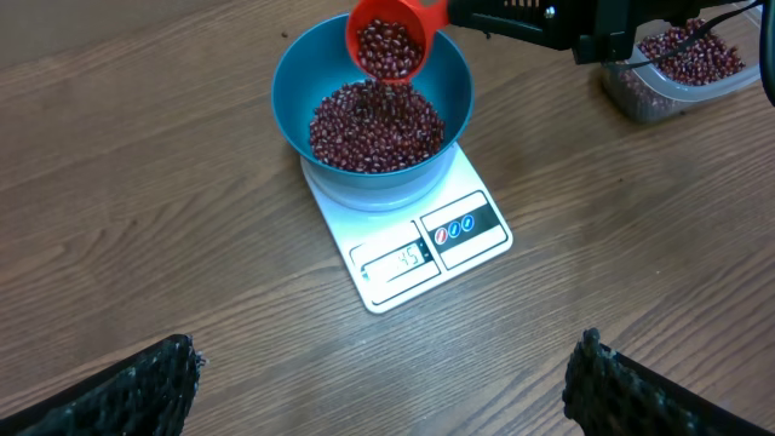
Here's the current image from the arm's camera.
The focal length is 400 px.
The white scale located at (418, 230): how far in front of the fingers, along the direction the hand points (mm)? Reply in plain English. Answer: Approximately 254 millimeters.
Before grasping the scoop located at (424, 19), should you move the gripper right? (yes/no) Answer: yes
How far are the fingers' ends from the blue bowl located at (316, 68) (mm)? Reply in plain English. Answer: 333 millimeters from the fingertips.
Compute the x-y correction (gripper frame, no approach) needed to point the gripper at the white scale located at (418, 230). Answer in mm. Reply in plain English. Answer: It's 27 millimeters to the right and 99 millimeters down.
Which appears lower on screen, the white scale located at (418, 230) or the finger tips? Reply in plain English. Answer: In the image, the finger tips appear lower than the white scale located at (418, 230).
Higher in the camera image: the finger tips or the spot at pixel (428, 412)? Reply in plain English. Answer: The finger tips are higher in the camera image.
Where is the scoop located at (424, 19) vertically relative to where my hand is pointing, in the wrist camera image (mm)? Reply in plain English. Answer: Jog 77 millimeters up.
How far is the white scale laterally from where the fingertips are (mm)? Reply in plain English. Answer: 27 millimeters to the right or so.
